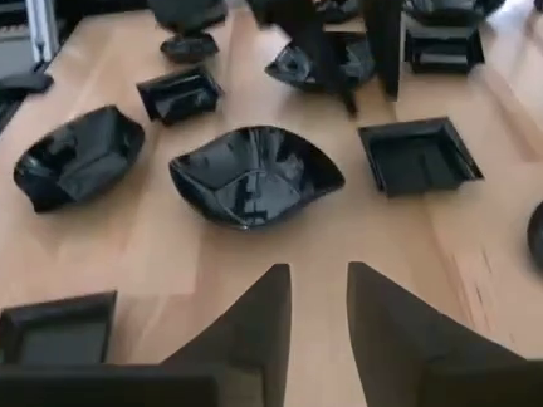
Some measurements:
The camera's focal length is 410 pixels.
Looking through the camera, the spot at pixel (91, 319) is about 21 centimetres away.
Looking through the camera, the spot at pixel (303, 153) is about 25 centimetres away.
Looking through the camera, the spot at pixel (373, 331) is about 8 centimetres away.
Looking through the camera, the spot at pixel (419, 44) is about 35 centimetres away.
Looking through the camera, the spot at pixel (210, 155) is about 27 centimetres away.
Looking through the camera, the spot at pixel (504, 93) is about 31 centimetres away.
